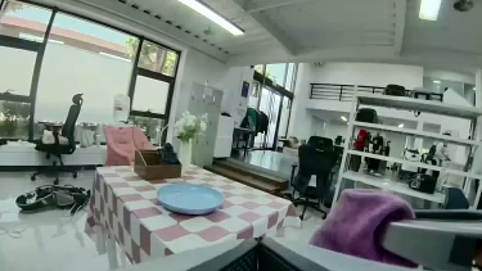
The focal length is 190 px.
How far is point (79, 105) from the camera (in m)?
2.132
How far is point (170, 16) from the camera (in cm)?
300.4
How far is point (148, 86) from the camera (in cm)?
352.1
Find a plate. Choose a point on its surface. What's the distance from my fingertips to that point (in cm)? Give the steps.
Where the fingertips would meet: pixel (272, 231), depth ≈ 11.0 cm
Plate: pixel (189, 197), depth ≈ 70.2 cm
Ahead = object depth − fingertip depth = 70.2 − 11.0 = 59.2 cm
Right of the fingertips ≈ -27.3 cm
Down from the fingertips ≈ 15.4 cm
Total distance = √(ahead² + right² + down²) = √(59.2² + (-27.3)² + 15.4²) = 67.0 cm
